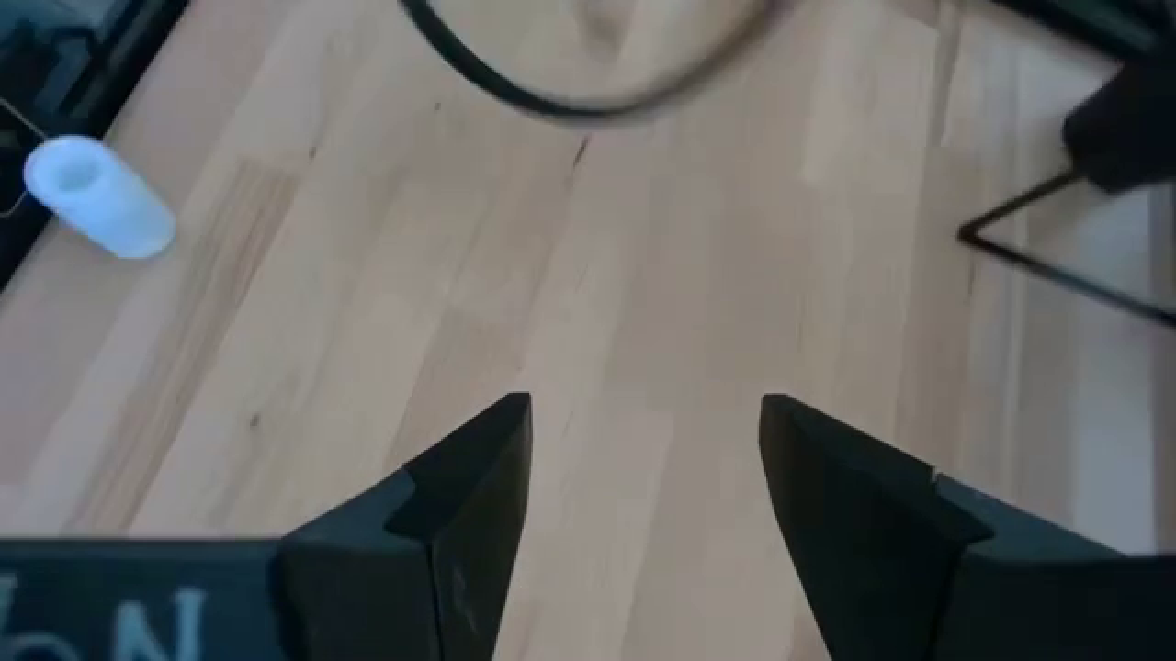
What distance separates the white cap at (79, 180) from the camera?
The depth is 24.2 centimeters.
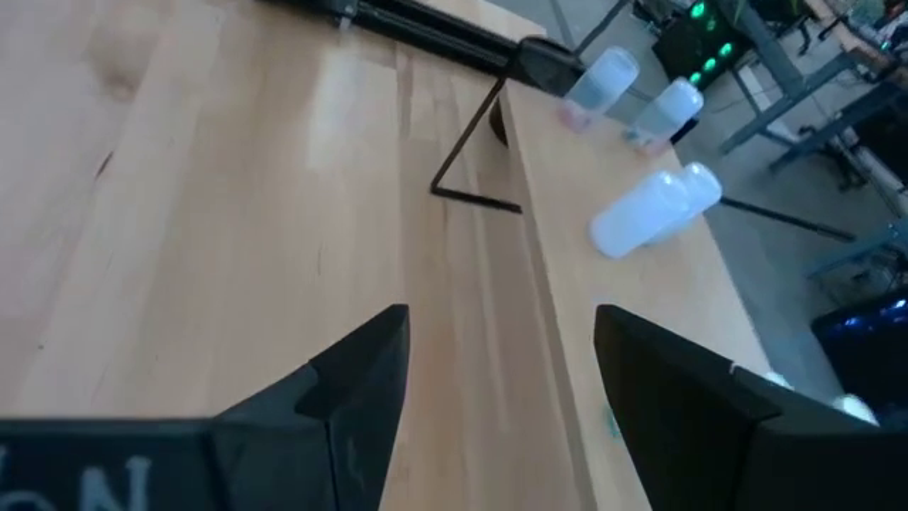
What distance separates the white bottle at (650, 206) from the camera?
The depth is 28.8 centimeters.
